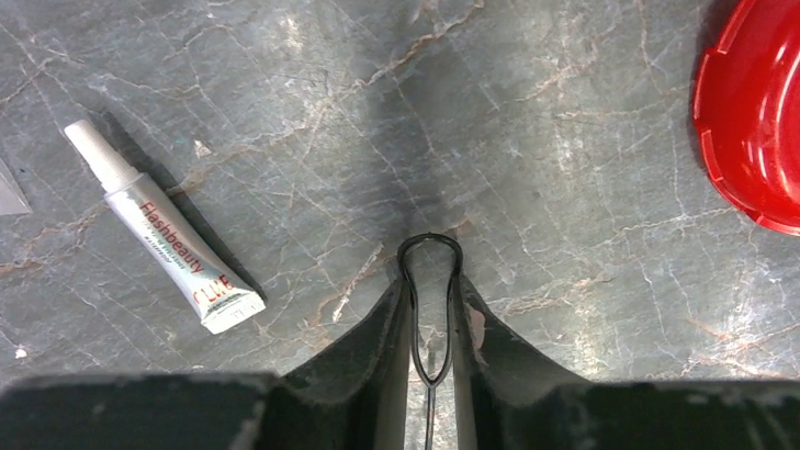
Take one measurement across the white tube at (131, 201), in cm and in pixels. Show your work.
Physical size ≈ 7.0 cm
Edge pixels: (64, 129), (240, 320)
Size in the image = √((240 - 64)² + (320 - 129)²) = 260 px
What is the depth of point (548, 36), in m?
0.116
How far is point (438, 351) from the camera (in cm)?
16.5
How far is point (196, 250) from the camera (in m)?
0.134
